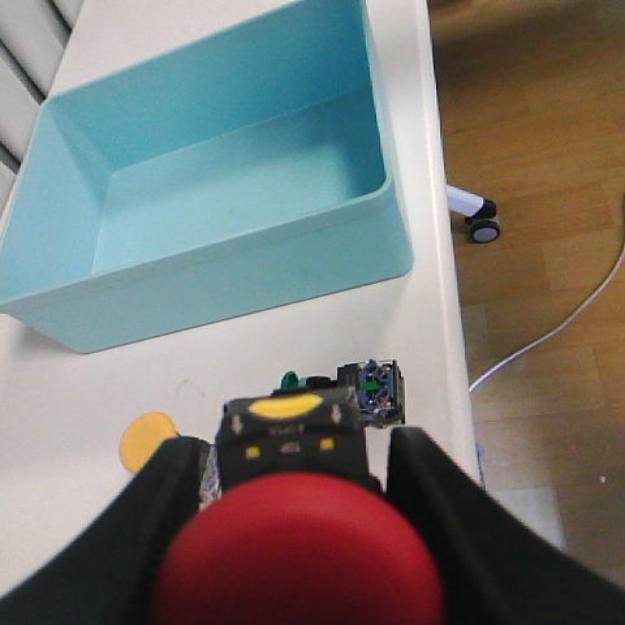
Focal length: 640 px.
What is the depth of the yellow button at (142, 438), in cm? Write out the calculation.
True size ≈ 3.5 cm
Opposite edges: (121, 458), (168, 417)
Size in pixels = √((168 - 121)² + (458 - 417)²) = 62 px
Depth = focal length × true size / size in pixels = 640 × 3.5 / 62 = 36.1 cm
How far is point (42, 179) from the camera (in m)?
0.55
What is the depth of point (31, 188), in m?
0.53
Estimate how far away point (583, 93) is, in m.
1.39
